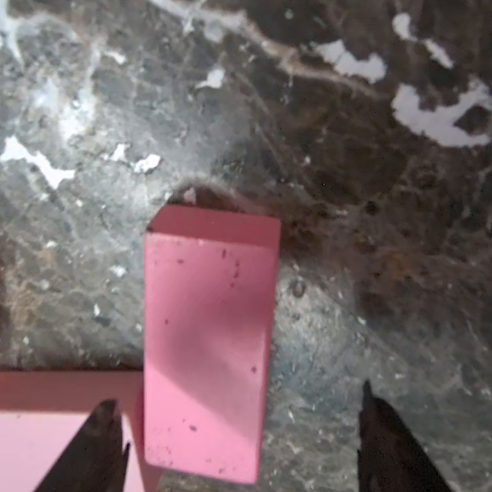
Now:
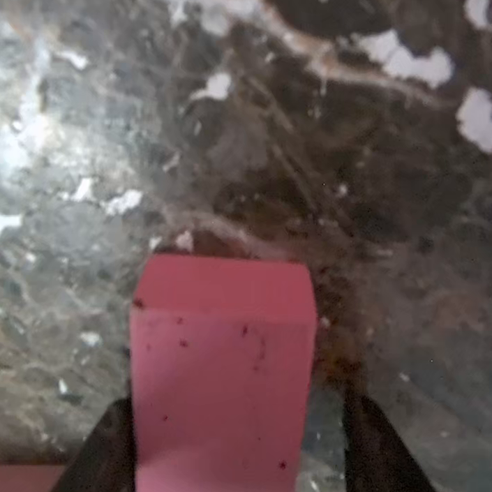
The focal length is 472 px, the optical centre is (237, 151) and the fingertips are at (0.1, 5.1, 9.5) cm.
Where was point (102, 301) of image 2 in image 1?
[128, 241]
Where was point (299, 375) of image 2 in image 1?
[265, 293]
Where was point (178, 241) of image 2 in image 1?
[185, 195]
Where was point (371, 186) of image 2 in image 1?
[328, 158]
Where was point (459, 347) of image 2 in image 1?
[405, 297]
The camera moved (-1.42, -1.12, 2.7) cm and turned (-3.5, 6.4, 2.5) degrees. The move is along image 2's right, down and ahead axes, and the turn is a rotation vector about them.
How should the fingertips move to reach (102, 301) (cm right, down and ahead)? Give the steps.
Match in image 1: (128, 241)
Lens distortion: small
With the camera's turn undone = (128, 241) rotated by (3.5, -6.4, -2.5) degrees = (76, 220)
Parallax in y = 220 − 301 = -81 px
Pixels from centre = 220 − 151 = 69 px
Depth = (focal length × move down − pixels from centre × move ahead) / parallax = (472 × (-1.12) − 69 × 2.7) / (-81) = (-528.64 − 186.3) / (-81) = -714.94 / (-81) = 8.8 cm
Right of the camera ≈ -2.5 cm
Down from the camera ≈ 2.6 cm
From the fingertips = (right, down, depth) − fingertips = (-2.5, 2.6, 8.8) − (0.1, 5.1, 9.5) = (-2.6, -2.5, -0.7) cm
Would the fingertips close on that exact spot? no
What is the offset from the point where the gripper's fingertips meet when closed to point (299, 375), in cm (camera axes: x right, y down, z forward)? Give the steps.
Match in image 1: (265, 293)
Lens distortion: small
With the camera's turn undone = (265, 293) rotated by (3.5, -6.4, -2.5) degrees = (218, 262)
Parallax in y = 262 − 375 = -113 px
Pixels from centre = 262 − 151 = 111 px
Depth = (focal length × move down − pixels from centre × move ahead) / parallax = (472 × (-1.12) − 111 × 2.7) / (-113) = (-528.64 − 299.7) / (-113) = -828.34 / (-113) = 7.3 cm
Right of the camera ≈ 1.0 cm
Down from the camera ≈ 3.3 cm
From the fingertips = (right, down, depth) − fingertips = (1.0, 3.3, 7.3) − (0.1, 5.1, 9.5) = (0.9, -1.8, -2.2) cm
Would the fingertips close on that exact spot? no
